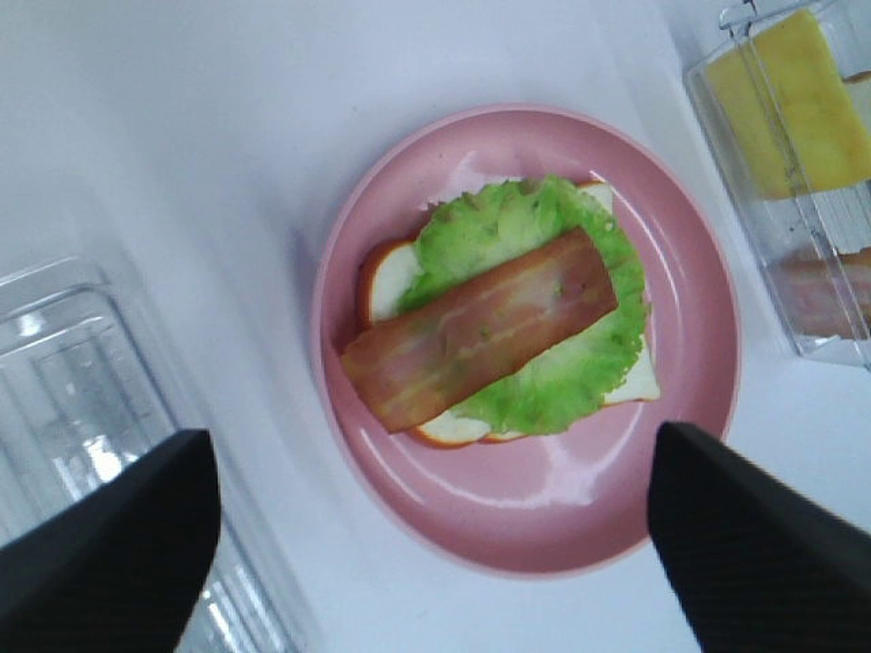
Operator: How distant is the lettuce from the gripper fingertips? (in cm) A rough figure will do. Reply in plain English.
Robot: The Euclidean distance from the gripper fingertips to the lettuce is 18 cm.
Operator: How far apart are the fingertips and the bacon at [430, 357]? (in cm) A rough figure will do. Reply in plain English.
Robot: Distance from the fingertips to the bacon at [430, 357]: 15 cm.
